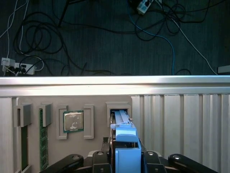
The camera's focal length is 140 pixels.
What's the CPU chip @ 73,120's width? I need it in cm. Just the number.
3.3
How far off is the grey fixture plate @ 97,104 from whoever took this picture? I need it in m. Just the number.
0.260
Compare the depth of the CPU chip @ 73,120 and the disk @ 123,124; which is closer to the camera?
disk
